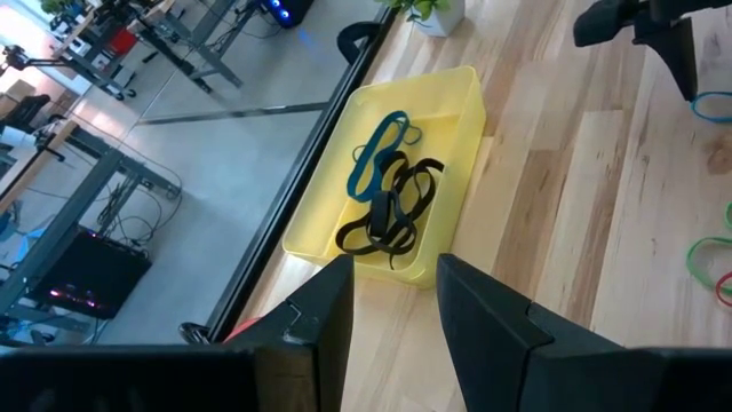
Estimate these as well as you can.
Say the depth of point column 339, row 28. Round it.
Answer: 3.1 m
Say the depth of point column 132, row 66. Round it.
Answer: 4.7 m
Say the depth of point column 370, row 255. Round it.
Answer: 0.4 m
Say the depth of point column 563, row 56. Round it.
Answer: 0.4 m
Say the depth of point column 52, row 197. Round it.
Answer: 2.9 m
